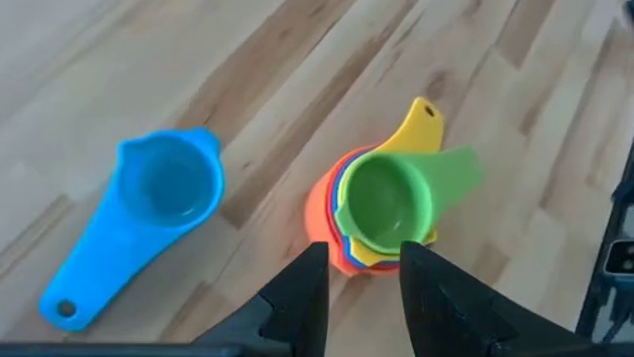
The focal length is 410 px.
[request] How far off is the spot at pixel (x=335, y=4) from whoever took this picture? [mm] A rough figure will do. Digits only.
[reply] 367
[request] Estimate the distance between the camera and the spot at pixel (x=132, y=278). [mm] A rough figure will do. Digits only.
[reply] 246
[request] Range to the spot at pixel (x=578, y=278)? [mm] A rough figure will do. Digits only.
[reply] 398
